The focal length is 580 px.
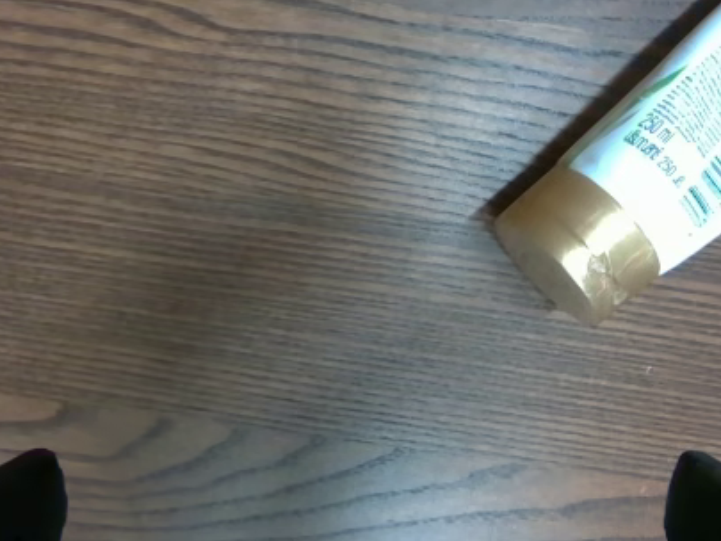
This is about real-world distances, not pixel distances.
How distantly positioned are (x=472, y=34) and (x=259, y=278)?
0.12m

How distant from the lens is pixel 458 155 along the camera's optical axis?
214mm

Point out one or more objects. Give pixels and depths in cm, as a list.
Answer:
- cap [583,257]: 17.1 cm

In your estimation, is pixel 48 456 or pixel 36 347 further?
pixel 36 347

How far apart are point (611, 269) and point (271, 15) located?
0.475 feet

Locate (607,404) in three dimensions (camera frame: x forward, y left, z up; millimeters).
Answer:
(227, -97, -53)

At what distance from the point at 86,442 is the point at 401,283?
0.473ft

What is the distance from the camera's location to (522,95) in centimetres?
21.0

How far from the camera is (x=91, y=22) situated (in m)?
0.21

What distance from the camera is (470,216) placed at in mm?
217

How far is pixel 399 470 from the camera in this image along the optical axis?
0.23 m

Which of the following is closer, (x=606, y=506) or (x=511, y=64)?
(x=511, y=64)

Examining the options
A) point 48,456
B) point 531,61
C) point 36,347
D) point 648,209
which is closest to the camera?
point 48,456

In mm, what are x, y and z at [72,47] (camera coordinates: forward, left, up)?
(211, 105, 82)

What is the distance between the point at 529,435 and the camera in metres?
0.23

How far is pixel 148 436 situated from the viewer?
23.3 centimetres

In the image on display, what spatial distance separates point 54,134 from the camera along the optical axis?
0.21 meters

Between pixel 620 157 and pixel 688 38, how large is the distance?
51 millimetres
